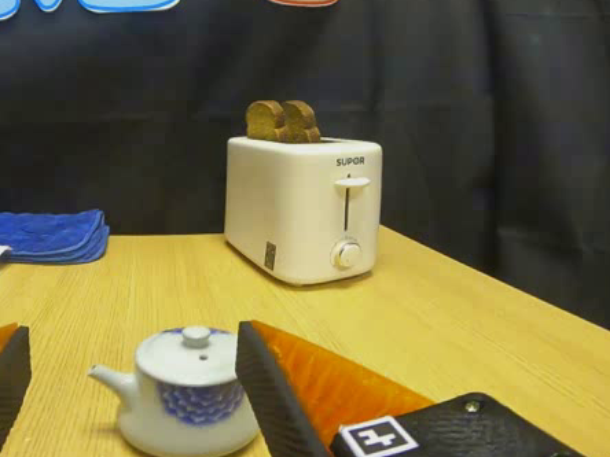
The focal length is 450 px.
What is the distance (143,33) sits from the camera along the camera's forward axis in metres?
0.471

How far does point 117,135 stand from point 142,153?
4.3 cm

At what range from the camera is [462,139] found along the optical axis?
636mm

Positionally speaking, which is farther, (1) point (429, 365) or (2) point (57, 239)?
(2) point (57, 239)

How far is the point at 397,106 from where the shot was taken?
0.651 meters

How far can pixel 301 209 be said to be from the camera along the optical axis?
0.376 m

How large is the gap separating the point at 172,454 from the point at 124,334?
0.453 ft

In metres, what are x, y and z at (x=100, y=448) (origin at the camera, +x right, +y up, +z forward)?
(-0.082, -0.128, 0.175)

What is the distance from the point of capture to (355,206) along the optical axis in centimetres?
39.8

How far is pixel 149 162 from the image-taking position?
0.544 metres

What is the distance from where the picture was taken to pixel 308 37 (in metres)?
0.583

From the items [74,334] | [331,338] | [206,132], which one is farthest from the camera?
[206,132]

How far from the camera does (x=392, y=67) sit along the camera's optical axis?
2.076 ft

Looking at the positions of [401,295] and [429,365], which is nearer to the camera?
[429,365]

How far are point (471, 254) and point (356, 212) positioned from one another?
0.356 metres

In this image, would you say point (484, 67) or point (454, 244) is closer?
point (484, 67)

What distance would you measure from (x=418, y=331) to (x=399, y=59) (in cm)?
48.0

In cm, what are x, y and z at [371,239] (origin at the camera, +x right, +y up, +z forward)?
(6.4, -1.3, 41.2)

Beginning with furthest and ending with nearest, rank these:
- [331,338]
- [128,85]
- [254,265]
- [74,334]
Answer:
[128,85] → [254,265] → [331,338] → [74,334]

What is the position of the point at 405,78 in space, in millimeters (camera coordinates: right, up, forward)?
(171, 242, 634)

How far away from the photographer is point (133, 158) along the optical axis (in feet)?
1.746

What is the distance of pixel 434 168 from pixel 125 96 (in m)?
0.471

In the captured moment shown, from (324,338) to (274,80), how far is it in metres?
0.423
